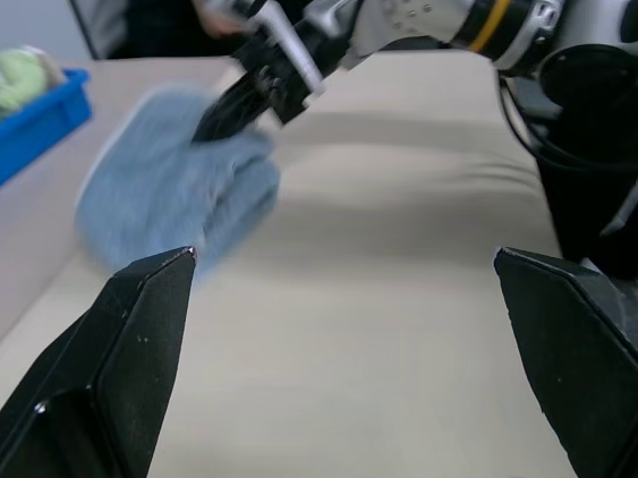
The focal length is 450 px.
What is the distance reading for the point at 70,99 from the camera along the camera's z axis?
21.63 inches

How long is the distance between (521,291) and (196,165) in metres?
0.293

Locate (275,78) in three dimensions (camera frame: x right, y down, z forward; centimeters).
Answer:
(-3.1, -11.6, 32.2)

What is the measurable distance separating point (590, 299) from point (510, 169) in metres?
0.364

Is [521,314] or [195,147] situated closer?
[521,314]

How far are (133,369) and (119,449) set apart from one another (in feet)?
0.036

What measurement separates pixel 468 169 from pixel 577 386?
0.360 meters

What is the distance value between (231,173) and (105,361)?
291mm

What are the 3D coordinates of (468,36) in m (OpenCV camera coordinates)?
(0.105, -0.142, 0.315)

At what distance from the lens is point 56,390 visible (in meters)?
0.056

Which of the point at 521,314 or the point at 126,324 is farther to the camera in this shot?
the point at 521,314

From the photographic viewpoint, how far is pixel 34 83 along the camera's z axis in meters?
0.518

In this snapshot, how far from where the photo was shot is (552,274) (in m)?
0.080

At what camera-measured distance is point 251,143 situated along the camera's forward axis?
35.3cm

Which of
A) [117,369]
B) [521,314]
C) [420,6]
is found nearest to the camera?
[117,369]

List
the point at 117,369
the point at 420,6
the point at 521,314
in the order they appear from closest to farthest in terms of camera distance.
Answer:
the point at 117,369 → the point at 521,314 → the point at 420,6

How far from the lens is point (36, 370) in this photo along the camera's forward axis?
60 mm

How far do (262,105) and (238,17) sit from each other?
0.063 metres

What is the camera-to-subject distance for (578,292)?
7.3cm

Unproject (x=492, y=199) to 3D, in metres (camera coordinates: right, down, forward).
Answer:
(0.144, -0.032, 0.374)

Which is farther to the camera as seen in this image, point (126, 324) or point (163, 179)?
point (163, 179)

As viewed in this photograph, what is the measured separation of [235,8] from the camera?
1.035ft

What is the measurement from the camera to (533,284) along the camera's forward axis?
86 mm
